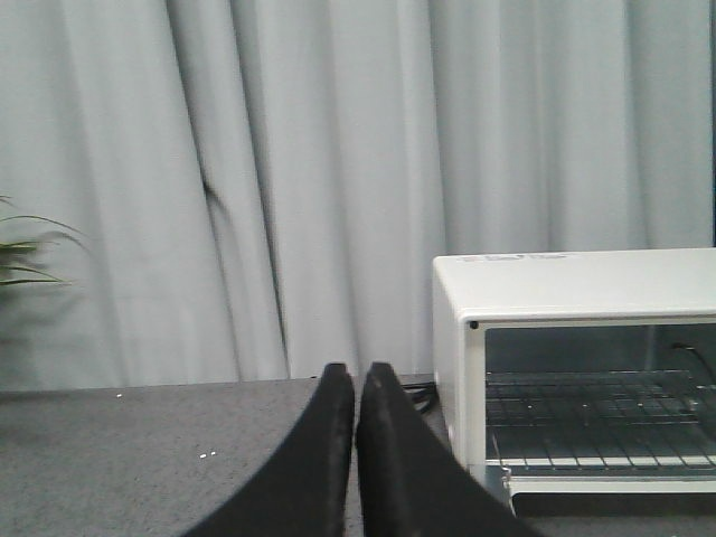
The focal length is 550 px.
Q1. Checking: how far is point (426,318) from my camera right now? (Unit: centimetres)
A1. Around 79.3 cm.

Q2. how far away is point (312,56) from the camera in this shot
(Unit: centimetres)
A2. Around 72.4 cm.

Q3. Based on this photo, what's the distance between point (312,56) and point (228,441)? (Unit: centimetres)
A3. Around 50.0 cm.

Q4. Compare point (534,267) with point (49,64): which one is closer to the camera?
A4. Point (534,267).

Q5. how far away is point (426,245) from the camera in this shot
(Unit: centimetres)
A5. Around 76.8 cm.

